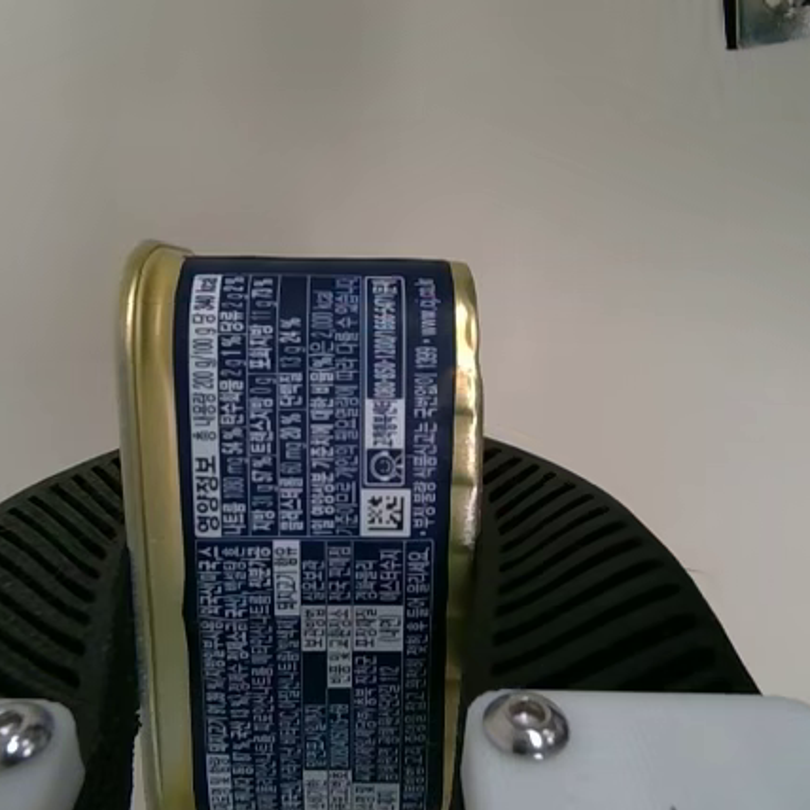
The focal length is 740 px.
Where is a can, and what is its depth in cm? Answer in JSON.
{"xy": [299, 392], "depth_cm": 9.7}
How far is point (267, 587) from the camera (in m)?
0.101
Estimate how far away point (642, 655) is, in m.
0.083
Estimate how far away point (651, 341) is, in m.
0.232
